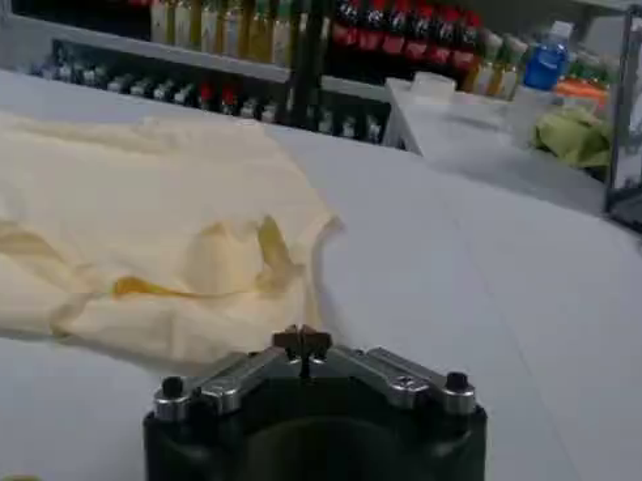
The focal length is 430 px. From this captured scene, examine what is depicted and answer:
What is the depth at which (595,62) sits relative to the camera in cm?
133.3

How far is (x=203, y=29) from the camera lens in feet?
4.135

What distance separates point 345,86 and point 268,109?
27.4 centimetres

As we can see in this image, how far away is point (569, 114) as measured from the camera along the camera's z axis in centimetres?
85.1

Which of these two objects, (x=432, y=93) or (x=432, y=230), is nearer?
(x=432, y=230)

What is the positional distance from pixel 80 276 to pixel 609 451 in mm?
357

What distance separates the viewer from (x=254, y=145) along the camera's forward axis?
55.2cm

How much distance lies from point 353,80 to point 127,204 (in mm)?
1070

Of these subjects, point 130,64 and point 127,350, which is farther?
point 130,64

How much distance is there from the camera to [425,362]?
0.299 metres

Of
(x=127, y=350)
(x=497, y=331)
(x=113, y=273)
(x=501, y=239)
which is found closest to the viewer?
(x=127, y=350)

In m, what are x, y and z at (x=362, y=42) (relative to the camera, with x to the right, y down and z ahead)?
(0.119, -0.578, 1.284)

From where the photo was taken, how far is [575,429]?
0.913 feet

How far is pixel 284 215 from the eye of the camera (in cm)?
42.5

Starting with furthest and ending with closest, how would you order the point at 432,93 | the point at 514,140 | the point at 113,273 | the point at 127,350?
the point at 432,93, the point at 514,140, the point at 113,273, the point at 127,350

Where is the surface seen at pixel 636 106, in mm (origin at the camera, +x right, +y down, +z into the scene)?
(417, -177, 605)

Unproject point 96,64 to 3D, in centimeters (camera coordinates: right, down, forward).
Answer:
(-76.3, -59.5, 141.7)

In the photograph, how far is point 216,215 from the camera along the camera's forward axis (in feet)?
1.308

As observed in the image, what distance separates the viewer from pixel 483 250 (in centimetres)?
45.6

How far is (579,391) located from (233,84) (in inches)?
55.94

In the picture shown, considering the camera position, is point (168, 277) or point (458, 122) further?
point (458, 122)

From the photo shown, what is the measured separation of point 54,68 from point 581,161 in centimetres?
152.4

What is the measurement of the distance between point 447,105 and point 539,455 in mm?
904
